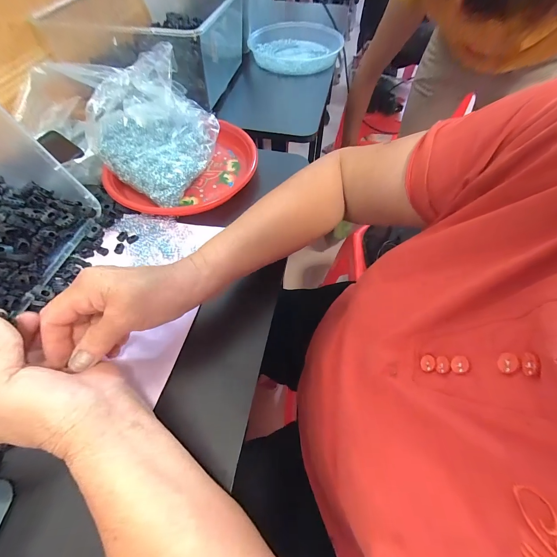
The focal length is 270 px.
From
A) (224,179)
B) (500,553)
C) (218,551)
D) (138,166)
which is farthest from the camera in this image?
(224,179)

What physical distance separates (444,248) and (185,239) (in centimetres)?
31.0

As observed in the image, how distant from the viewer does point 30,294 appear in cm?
31.0

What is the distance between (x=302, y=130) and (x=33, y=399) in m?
0.982

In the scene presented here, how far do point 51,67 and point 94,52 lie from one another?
0.149 meters

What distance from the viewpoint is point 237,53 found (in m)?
0.635

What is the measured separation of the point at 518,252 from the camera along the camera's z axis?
16.9 cm

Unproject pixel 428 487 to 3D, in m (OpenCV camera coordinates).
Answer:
(0.089, 0.123, 0.158)

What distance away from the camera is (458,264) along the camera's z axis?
0.659 feet

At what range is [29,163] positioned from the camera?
1.079ft

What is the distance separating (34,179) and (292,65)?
578 mm

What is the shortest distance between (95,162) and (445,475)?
56.0cm

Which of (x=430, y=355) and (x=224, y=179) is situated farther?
(x=224, y=179)

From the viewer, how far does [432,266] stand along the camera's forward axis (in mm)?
222

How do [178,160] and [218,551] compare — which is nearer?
[218,551]

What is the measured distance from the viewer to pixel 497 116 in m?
0.195

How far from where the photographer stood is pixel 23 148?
0.310 meters

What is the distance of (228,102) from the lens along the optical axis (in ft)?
2.407

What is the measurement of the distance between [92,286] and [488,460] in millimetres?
277

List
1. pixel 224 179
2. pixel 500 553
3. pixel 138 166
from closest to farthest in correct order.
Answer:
1. pixel 500 553
2. pixel 138 166
3. pixel 224 179

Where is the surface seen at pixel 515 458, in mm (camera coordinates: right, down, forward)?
(119, 90, 134)

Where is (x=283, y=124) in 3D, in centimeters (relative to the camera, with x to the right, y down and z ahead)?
(1.8, -51.1, 87.8)

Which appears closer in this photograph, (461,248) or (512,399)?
(512,399)
